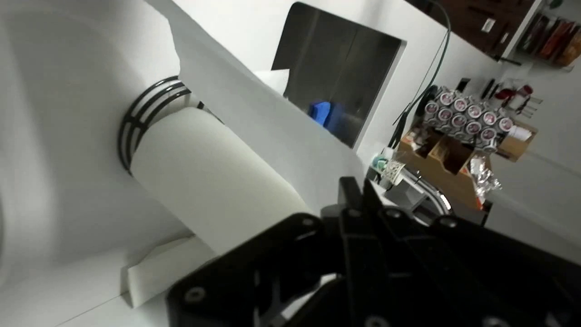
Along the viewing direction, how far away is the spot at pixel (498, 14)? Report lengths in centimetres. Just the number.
250.2
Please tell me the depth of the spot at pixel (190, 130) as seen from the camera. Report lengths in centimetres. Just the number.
38.5
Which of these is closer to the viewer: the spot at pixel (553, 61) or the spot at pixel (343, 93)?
spot at pixel (343, 93)
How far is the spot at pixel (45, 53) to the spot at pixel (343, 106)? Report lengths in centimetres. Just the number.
83.8
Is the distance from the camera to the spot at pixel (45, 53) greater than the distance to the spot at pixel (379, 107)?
nope
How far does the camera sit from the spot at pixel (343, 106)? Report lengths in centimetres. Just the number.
104.0
